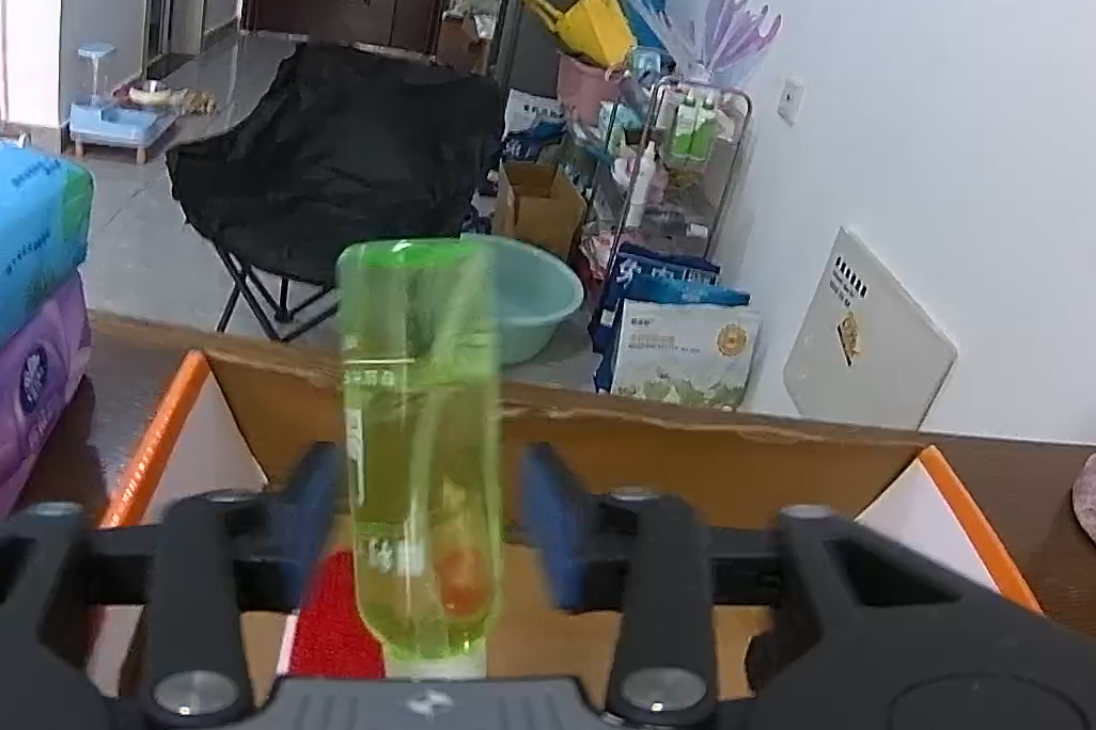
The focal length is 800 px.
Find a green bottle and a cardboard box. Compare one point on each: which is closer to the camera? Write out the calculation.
Green bottle: pixel (422, 416), depth ≈ 13.2 cm
Cardboard box: pixel (541, 209), depth ≈ 209.4 cm
Comparison: 13.2 < 209.4
Closer to the camera: green bottle
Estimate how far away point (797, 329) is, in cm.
142.2
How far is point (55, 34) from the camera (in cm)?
232.1
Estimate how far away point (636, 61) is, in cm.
206.5
